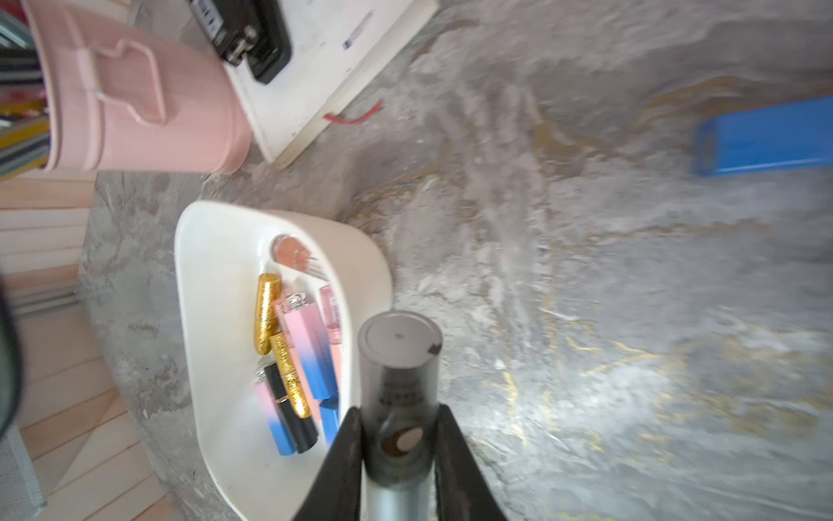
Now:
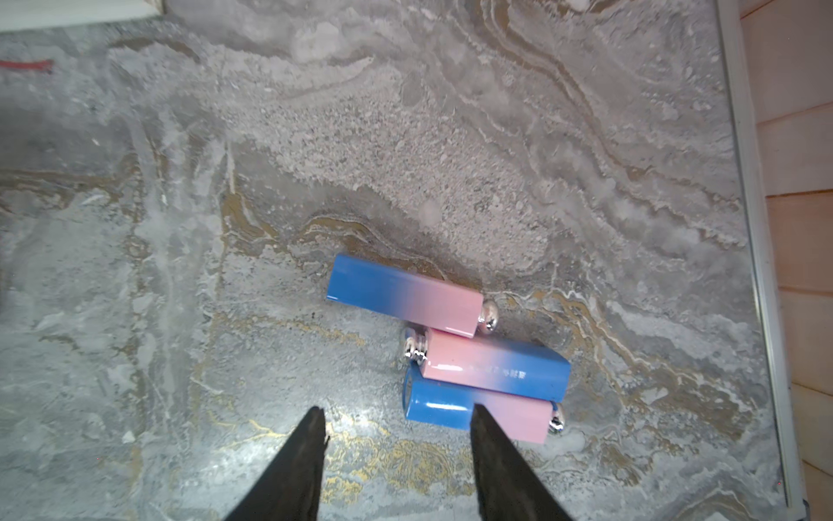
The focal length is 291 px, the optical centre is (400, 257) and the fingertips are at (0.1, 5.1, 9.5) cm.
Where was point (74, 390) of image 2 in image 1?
[452, 331]
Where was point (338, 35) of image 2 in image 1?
out of view
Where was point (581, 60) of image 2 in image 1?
out of view
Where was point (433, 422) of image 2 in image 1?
out of view
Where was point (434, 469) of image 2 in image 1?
out of view
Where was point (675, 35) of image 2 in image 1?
out of view
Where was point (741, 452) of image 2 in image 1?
out of view
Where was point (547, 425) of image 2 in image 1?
out of view
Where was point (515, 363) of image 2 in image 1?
out of view
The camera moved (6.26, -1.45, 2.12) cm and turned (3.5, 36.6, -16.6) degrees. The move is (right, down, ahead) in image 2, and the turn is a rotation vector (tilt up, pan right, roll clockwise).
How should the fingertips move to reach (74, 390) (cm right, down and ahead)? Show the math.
Match in image 1: (452, 331)
Lens distortion: small
Corrected for the turn = (452, 331) rotated by (-3.5, -36.6, 16.6) degrees = (225, 345)
Disparity in x = 225 - 74 = 151 px
Pixels from centre = 225 - 400 = -175 px
Depth = (focal length * move right - pixels from centre * move ahead) / disparity = (291 * 6.26 - (-175) * 2.12) / 151 = (1821.66 - (-371)) / 151 = 2192.66 / 151 = 14.5 cm
Right of the camera ≈ -16.3 cm
Down from the camera ≈ 6.3 cm
From the fingertips = (right, down, depth) - fingertips = (-16.3, 6.3, 14.5) - (0.1, 5.1, 9.5) = (-16.4, 1.2, 5.0) cm
Between the fingers? no
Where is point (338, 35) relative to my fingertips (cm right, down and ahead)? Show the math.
Match in image 1: out of view, so can't triangulate
Depth by eye ≈ 13.9 cm
Right of the camera ≈ -2.9 cm
Down from the camera ≈ -9.9 cm
From the fingertips = (right, down, depth) - fingertips = (-2.9, -9.9, 13.9) - (0.1, 5.1, 9.5) = (-3.0, -15.0, 4.4) cm
Between the fingers? no
